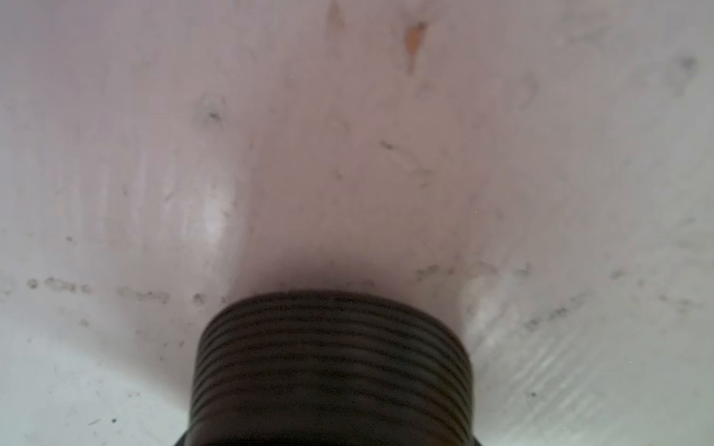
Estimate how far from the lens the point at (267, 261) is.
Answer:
The depth is 74 mm.
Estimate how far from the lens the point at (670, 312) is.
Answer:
The depth is 77 mm.
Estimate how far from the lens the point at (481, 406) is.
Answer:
The depth is 91 mm.
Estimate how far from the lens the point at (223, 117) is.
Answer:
The depth is 61 mm.
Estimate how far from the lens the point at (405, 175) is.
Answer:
The depth is 66 mm.
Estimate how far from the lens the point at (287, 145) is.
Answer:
The depth is 64 mm.
